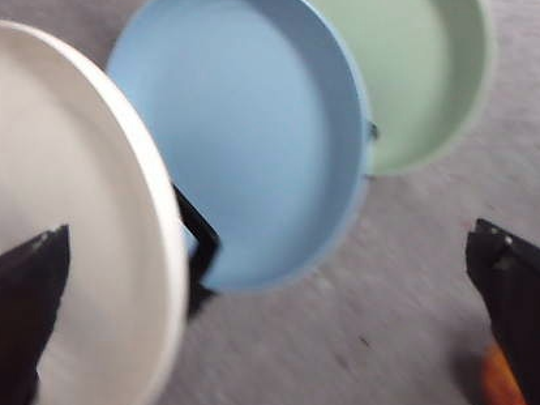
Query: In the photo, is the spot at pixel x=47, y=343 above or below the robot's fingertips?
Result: Below.
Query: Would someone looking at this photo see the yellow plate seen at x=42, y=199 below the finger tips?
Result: No.
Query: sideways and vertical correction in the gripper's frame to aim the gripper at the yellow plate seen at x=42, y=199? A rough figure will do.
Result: Left: 13cm; down: 8cm.
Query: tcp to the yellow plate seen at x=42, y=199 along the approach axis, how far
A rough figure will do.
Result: ~19cm.
